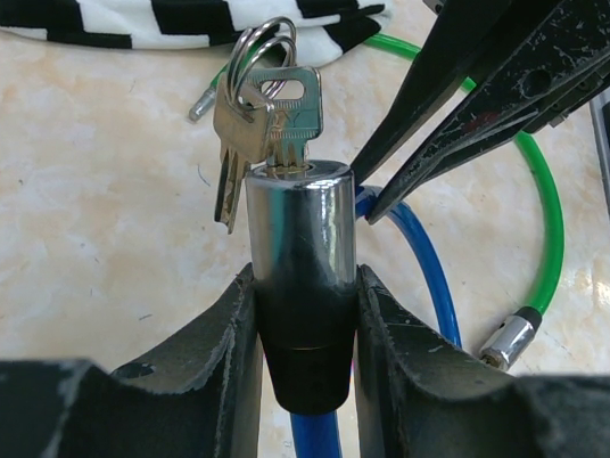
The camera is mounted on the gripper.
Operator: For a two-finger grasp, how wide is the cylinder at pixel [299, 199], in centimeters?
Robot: 2
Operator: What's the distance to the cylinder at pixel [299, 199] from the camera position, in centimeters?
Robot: 10
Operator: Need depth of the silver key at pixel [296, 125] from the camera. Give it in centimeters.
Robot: 11
